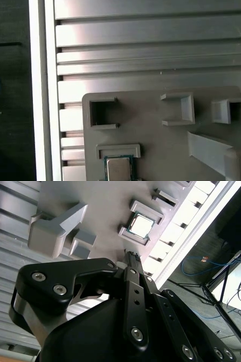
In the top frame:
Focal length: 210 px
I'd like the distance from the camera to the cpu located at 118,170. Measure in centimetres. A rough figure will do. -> 27 centimetres, roughly.
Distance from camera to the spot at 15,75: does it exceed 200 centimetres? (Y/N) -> N.
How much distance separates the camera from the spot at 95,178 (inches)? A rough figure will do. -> Looks like 11 inches.
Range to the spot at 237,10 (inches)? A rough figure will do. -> Roughly 12 inches from the viewpoint.
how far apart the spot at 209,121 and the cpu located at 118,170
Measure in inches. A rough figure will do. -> Roughly 5 inches.
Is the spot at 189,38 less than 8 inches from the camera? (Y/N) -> N.
